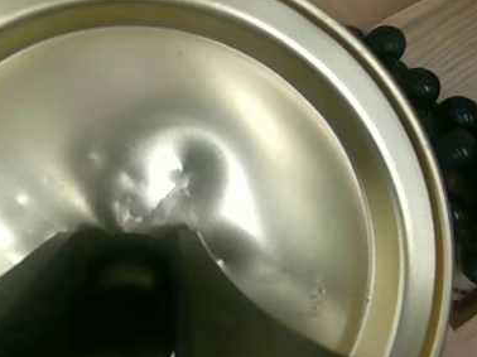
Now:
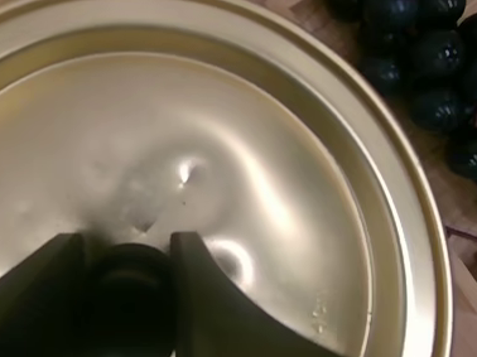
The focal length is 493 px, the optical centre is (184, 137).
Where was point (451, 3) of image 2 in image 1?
[427, 88]
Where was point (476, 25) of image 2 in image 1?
[450, 107]
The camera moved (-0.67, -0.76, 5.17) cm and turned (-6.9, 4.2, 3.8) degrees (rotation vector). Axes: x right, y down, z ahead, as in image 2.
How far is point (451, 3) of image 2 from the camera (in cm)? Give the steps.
Match in image 1: (427, 88)
Lens distortion: small
Without the rotation = (427, 88) rotated by (6.9, -4.2, -3.8) degrees = (382, 15)
Parallax in x = 382 − 451 = -69 px
Pixels from centre = 382 − 184 = 198 px
Depth = (focal length × move right − pixels from centre × move ahead) / parallax = (493 × (-0.67) − 198 × 5.17) / (-69) = (-330.31 − 1023.66) / (-69) = -1353.97 / (-69) = 19.6 cm
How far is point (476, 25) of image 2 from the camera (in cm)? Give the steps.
Match in image 1: (450, 107)
Lens distortion: small
Without the rotation = (450, 107) rotated by (6.9, -4.2, -3.8) degrees = (405, 33)
Parallax in x = 405 − 476 = -71 px
Pixels from centre = 405 − 184 = 221 px
Depth = (focal length × move right − pixels from centre × move ahead) / parallax = (493 × (-0.67) − 221 × 5.17) / (-71) = (-330.31 − 1142.57) / (-71) = -1472.88 / (-71) = 20.7 cm
